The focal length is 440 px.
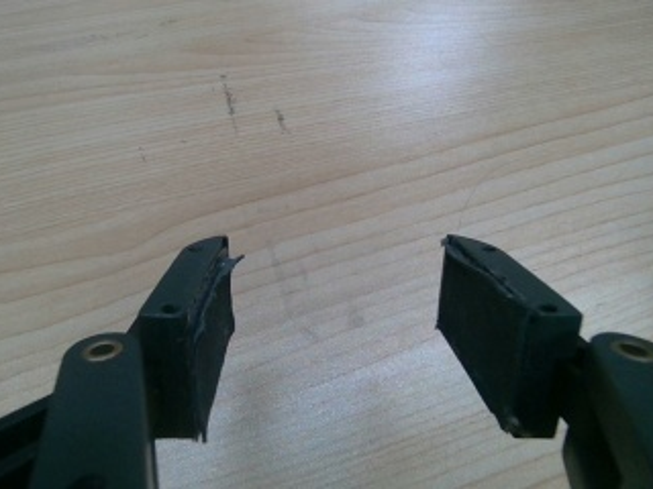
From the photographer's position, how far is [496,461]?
0.438ft

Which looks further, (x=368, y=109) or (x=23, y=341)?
(x=368, y=109)

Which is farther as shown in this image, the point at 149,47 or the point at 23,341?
the point at 149,47

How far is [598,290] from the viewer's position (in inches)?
6.51

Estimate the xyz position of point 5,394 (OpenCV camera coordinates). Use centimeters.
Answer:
(-10.3, 4.8, 13.3)

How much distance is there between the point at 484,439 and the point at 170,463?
9.4cm

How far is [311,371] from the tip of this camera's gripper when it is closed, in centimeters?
4.5

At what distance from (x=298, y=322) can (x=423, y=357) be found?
43mm

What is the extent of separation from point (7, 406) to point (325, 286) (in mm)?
111

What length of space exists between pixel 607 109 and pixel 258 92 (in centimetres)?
16.4

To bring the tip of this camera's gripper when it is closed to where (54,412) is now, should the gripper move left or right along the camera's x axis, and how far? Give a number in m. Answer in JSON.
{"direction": "left", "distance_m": 0.035}

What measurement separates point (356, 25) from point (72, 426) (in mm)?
244

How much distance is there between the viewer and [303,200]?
18.0 cm

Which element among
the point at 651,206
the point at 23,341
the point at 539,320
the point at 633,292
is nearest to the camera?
the point at 539,320

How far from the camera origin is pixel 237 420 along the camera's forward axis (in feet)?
0.44

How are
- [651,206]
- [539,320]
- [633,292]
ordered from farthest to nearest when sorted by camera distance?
[651,206] → [633,292] → [539,320]

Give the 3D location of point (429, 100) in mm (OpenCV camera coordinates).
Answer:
(48, -68, 214)

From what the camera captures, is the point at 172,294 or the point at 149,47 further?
the point at 149,47

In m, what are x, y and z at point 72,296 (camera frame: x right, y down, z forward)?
(-0.092, 0.019, 0.152)

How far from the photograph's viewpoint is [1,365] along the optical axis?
138 mm

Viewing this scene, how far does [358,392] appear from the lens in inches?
5.56

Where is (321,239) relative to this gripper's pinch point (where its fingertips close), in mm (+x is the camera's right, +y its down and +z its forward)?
(-2, -9, 57)

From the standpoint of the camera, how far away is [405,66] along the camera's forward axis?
227 millimetres

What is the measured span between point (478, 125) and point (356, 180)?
66mm

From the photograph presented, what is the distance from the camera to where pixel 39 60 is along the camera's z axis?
22.0cm

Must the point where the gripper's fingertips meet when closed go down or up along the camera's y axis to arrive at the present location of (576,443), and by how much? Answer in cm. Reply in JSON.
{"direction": "down", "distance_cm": 2.2}

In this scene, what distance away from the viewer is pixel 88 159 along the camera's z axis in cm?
18.6
